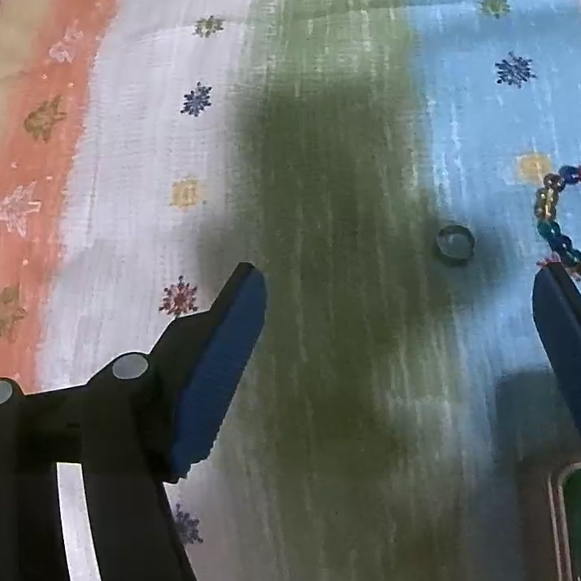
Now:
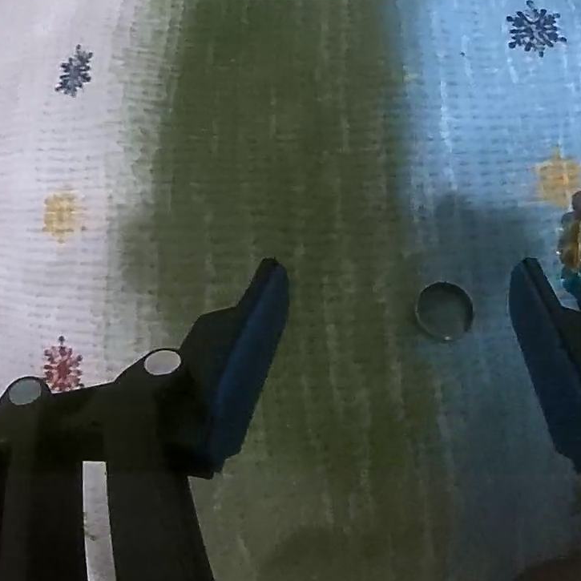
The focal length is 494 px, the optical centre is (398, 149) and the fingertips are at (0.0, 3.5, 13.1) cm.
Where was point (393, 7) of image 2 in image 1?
[418, 60]
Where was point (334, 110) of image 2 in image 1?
[381, 123]
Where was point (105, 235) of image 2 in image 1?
[222, 204]
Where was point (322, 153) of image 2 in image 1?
[374, 149]
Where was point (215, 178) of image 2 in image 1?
[304, 162]
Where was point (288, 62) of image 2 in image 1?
[349, 95]
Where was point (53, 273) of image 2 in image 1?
[177, 233]
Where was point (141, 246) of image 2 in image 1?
[250, 209]
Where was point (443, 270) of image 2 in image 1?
[455, 218]
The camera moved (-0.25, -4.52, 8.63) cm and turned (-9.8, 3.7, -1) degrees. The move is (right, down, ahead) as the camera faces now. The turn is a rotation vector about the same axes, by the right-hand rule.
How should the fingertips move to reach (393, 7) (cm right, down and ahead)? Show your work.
Match in image 1: (418, 60)
Lens distortion: small
Without the rotation = (418, 60) rotated by (9.8, -3.7, 1) degrees = (389, -31)
Shift in y = -31 - 7 = -38 px
Pixels from centre = -31 - 149 = -180 px
Depth = (focal length * move down - pixels from centre * move ahead) / shift = (494 * (-4.52) - (-180) * 8.63) / (-38) = (-2232.88 - (-1553.4)) / (-38) = -679.48 / (-38) = 17.9 cm
Right of the camera ~ -0.2 cm
Down from the camera ~ -5.3 cm
Offset = (right, down, depth) - fingertips = (-0.2, -5.3, 17.9) - (0.0, 3.5, 13.1) = (-0.2, -8.8, 4.8) cm
Between the fingers? no
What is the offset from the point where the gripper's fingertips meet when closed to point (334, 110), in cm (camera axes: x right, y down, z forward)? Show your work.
Match in image 1: (381, 123)
Lens distortion: small
Without the rotation = (381, 123) rotated by (9.8, -3.7, 1) degrees = (349, 36)
Shift in y = 36 - 110 = -74 px
Pixels from centre = 36 - 149 = -113 px
Depth = (focal length * move down - pixels from centre * move ahead) / shift = (494 * (-4.52) - (-113) * 8.63) / (-74) = (-2232.88 - (-975.19)) / (-74) = -1257.69 / (-74) = 17.0 cm
Right of the camera = (x - centre x) * depth / focal length = (334 - 398) * 17.0 / 494 = -2.2 cm
Down from the camera = (y - centre y) * depth / focal length = (110 - 149) * 17.0 / 494 = -1.3 cm
Offset = (right, down, depth) - fingertips = (-2.2, -1.3, 17.0) - (0.0, 3.5, 13.1) = (-2.2, -4.8, 3.9) cm
Between the fingers? no
